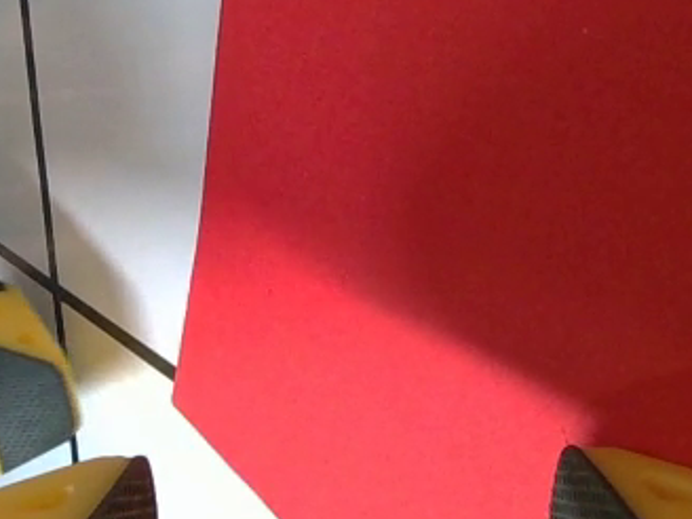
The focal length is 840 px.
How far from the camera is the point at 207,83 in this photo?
0.127 metres

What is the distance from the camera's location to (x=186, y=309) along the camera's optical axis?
15.1 cm

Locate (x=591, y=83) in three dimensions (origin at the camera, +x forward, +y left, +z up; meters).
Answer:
(0.081, -0.024, 0.017)

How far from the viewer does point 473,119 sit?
3.65 inches

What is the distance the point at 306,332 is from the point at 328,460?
0.022m

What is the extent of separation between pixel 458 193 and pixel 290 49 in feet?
0.106

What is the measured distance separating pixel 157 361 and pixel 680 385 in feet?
0.354

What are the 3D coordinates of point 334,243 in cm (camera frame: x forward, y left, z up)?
(11.6, 0.2, 0.2)

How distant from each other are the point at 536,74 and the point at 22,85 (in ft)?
0.422

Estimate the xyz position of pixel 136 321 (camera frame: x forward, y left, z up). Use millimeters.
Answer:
(167, 42, -12)

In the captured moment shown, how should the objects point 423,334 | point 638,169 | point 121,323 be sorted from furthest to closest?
1. point 121,323
2. point 423,334
3. point 638,169

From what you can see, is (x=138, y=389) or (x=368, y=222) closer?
(x=368, y=222)

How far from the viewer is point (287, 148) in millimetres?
117

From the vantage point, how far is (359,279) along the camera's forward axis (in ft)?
0.376

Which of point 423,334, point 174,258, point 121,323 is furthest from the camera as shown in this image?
point 121,323

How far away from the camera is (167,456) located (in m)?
0.174

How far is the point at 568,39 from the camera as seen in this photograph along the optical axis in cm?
8.1

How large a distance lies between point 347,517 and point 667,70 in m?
0.087

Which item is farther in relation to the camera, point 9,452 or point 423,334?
point 9,452

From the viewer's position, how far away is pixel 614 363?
0.089 m

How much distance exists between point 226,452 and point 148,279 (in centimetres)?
3.5

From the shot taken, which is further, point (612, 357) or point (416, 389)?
point (416, 389)

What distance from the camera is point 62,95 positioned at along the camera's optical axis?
0.535 ft
